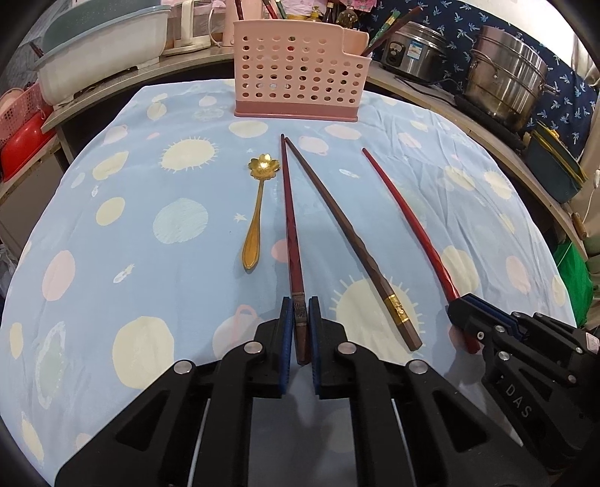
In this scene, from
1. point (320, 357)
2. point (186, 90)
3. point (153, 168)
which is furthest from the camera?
point (186, 90)

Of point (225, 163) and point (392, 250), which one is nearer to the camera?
point (392, 250)

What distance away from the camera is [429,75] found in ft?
2.03

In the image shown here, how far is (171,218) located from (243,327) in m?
0.10

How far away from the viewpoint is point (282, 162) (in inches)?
8.49

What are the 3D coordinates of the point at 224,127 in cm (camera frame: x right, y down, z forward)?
(-9.6, -14.6, 25.5)

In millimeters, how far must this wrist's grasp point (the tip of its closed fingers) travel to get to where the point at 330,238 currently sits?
57

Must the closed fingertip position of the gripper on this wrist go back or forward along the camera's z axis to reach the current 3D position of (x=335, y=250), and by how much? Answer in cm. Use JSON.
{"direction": "forward", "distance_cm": 2.9}

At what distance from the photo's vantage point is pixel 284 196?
0.616 ft

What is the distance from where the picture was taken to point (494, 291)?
0.15 meters

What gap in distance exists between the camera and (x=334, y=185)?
0.20 metres

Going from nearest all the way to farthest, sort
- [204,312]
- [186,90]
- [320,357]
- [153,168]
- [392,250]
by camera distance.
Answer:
[320,357] → [204,312] → [392,250] → [153,168] → [186,90]

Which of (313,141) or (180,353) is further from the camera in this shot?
(313,141)

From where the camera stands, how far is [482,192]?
0.24m

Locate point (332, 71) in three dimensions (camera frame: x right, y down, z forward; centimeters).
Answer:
(4.2, -22.9, 24.3)

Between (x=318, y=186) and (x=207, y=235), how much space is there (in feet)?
0.34

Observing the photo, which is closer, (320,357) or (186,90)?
(320,357)

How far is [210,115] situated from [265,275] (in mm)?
273

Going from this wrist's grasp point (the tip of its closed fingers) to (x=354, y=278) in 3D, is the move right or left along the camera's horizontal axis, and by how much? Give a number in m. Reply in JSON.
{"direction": "right", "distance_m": 0.036}

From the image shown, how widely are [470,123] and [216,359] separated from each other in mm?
727

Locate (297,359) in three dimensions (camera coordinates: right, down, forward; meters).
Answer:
(-0.001, 0.061, 0.110)

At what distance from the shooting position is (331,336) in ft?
0.27

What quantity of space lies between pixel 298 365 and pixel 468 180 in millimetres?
310

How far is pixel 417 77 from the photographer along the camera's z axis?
0.63m

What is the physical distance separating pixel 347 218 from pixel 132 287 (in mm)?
168

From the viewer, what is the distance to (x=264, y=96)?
0.27 m

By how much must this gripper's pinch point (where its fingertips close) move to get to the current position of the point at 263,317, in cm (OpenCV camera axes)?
(-2.1, 0.8, -0.5)
